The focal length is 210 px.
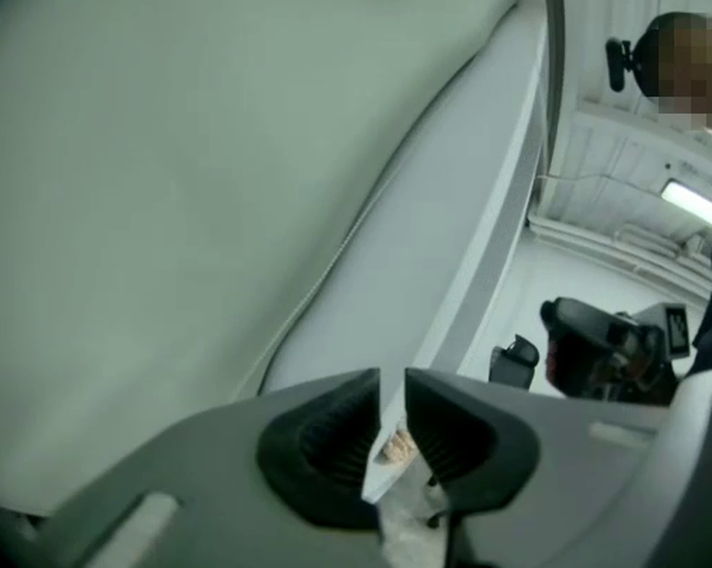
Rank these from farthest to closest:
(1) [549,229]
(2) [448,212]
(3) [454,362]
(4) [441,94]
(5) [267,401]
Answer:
(1) [549,229], (3) [454,362], (4) [441,94], (2) [448,212], (5) [267,401]

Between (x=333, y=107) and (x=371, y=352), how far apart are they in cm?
27.1

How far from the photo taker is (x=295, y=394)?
8.3 centimetres

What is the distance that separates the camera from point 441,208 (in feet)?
0.797

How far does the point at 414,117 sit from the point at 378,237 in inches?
8.87

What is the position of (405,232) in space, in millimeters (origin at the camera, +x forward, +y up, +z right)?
(260, 67, 62)

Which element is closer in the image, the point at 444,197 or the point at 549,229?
the point at 444,197

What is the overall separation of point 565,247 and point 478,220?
102.67 inches

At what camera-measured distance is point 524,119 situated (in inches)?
9.43

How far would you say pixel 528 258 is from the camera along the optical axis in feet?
6.252

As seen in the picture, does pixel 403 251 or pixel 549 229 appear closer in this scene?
pixel 403 251

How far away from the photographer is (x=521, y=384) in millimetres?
1044

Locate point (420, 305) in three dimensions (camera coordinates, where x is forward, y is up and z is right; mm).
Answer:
(226, -24, 71)

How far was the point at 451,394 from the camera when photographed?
72mm

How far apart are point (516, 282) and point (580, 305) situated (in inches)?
92.32

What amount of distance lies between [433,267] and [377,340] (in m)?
0.106

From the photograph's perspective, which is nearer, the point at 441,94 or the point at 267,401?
the point at 267,401

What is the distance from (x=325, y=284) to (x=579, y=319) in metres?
0.310

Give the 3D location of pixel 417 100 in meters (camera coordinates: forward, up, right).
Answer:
(0.262, 0.299, 0.093)

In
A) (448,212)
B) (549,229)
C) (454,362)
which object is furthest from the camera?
(549,229)

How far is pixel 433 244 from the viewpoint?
0.775 ft

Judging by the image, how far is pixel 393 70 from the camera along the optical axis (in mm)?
194

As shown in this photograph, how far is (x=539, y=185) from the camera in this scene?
4.811ft
